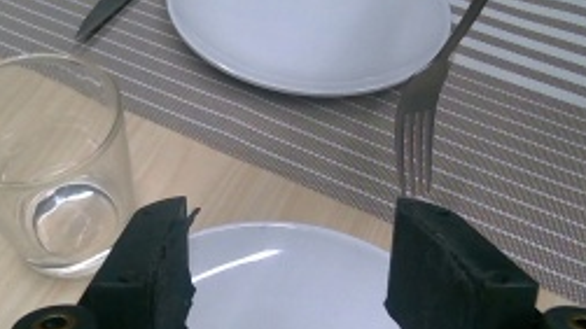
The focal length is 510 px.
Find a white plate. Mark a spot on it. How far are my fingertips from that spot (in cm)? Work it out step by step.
Where the fingertips would meet: pixel (292, 248), depth ≈ 11.4 cm
White plate: pixel (309, 10), depth ≈ 37.5 cm
Forward = object depth - fingertip depth = 37.5 - 11.4 = 26.1 cm
Right of the fingertips ≈ 3.5 cm
Down from the fingertips ≈ -15.9 cm
Straight-line distance = sqrt(forward^2 + right^2 + down^2) = sqrt(26.1^2 + 3.5^2 + (-15.9)^2) = 30.8 cm
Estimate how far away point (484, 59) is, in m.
0.359
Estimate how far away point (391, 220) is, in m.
0.281
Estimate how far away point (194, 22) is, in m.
0.347
